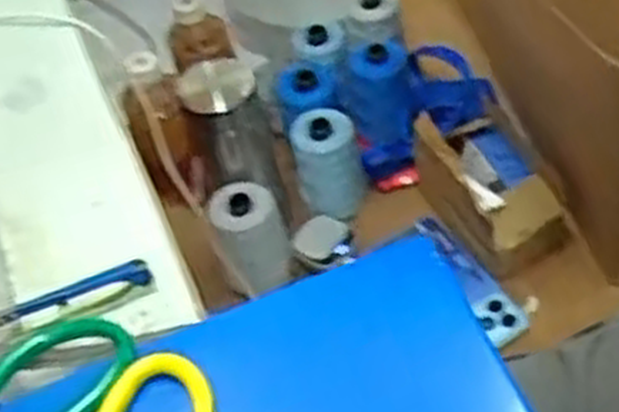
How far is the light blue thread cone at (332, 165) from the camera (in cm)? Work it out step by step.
Edge pixels: (318, 108), (346, 222)
True size ≈ 12.0 cm
Apparent size = √((346 - 318)² + (222 - 108)²) = 117 px
Focal length ≈ 1010 px
Depth = focal length · true size / apparent size = 1010 · 12.0 / 117 = 103.6 cm
